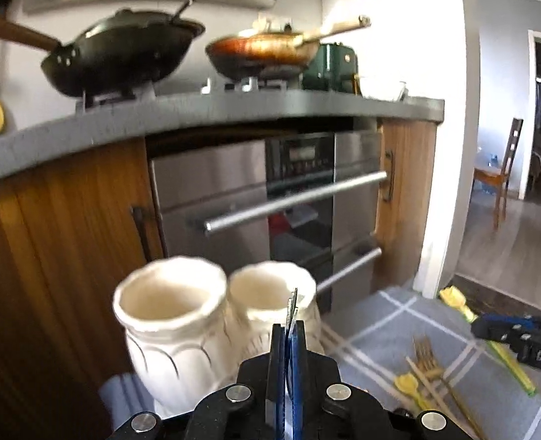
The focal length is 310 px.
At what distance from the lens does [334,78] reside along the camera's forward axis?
111.7 cm

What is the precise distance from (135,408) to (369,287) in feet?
2.657

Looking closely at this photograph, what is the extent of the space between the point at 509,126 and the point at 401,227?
2947 millimetres

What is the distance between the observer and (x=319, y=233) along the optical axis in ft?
2.258

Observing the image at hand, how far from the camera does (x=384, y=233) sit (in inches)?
35.61

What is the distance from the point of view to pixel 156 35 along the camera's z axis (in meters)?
0.482

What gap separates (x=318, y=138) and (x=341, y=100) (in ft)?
0.309

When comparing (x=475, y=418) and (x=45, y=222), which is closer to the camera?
(x=475, y=418)

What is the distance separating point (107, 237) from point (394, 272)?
0.962 m

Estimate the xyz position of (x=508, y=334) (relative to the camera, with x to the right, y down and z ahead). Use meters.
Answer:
(0.185, 0.084, 0.172)

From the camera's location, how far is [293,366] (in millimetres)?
87

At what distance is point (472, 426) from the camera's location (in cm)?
20.1

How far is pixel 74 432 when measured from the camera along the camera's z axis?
1.198ft

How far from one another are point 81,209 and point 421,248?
1.238 meters

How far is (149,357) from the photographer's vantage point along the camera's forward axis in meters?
0.181

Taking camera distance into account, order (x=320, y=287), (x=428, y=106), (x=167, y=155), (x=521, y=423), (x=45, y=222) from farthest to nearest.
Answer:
(x=428, y=106) → (x=320, y=287) → (x=167, y=155) → (x=45, y=222) → (x=521, y=423)

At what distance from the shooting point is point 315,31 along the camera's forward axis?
62.7 cm

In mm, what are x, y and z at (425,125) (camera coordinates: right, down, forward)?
(532, -347, 935)

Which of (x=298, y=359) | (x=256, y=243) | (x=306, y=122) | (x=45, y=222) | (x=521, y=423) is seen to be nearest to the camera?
(x=298, y=359)

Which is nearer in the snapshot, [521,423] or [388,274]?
[521,423]

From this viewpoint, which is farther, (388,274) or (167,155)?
(388,274)

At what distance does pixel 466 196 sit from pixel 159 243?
49.56 inches

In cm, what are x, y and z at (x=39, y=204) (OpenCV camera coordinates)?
(-28.9, -2.9, 30.3)
